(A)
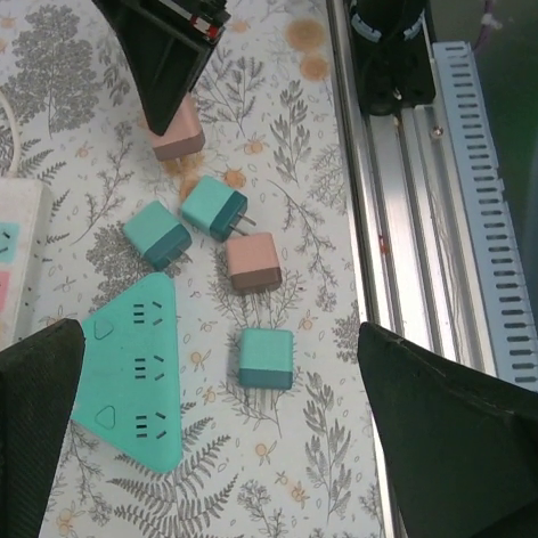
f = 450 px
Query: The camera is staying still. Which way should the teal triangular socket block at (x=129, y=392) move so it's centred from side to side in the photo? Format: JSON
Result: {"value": "right"}
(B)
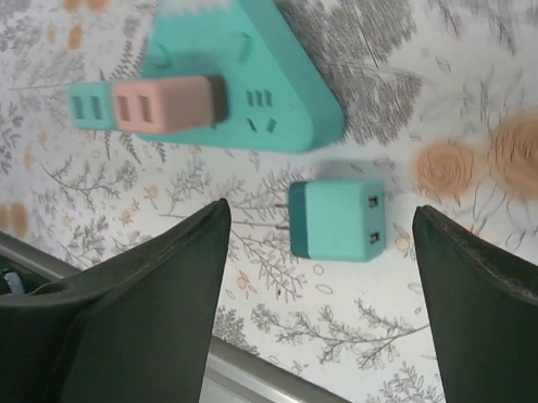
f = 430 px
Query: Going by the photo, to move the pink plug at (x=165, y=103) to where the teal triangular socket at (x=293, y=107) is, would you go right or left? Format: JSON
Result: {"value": "right"}
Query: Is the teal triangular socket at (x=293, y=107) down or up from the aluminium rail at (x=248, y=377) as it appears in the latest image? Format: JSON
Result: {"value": "up"}
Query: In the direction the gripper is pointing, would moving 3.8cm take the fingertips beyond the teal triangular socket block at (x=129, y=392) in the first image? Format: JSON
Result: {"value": false}
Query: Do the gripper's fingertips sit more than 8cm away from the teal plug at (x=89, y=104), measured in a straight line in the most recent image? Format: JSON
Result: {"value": true}
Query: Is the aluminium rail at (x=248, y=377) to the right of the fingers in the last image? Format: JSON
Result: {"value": false}
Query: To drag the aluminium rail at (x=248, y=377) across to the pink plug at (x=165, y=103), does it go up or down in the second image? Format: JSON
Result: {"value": "up"}
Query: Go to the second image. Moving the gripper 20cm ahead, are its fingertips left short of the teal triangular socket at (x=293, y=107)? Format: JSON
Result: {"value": false}
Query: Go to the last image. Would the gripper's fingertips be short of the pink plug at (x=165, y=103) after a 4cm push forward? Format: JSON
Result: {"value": true}
